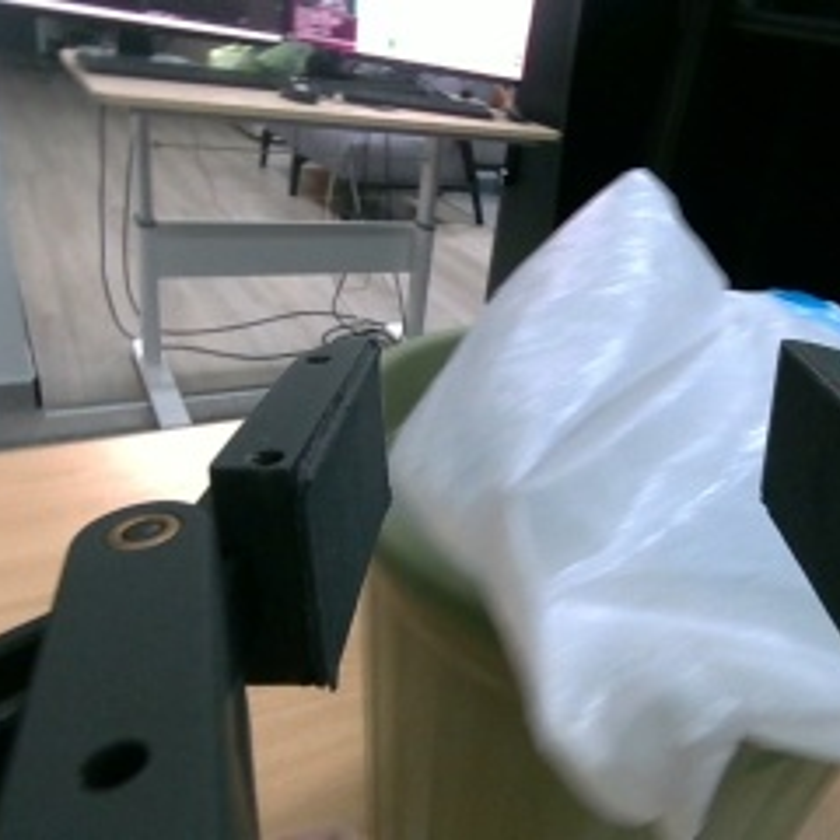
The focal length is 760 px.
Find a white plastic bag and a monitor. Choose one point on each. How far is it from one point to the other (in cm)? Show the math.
White plastic bag: at (579, 446), depth: about 18.6 cm
Monitor: at (456, 36), depth: about 188.0 cm
Difference across the image: about 98.1 cm
Depth difference = 188.0 - 18.6 = 169.4 cm
Distance = sqrt(difference across the image^2 + depth difference^2) = sqrt(98.1^2 + 169.4^2) = 195.8 cm
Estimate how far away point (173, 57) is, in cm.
169.8
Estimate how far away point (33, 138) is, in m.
3.787
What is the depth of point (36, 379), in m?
1.661
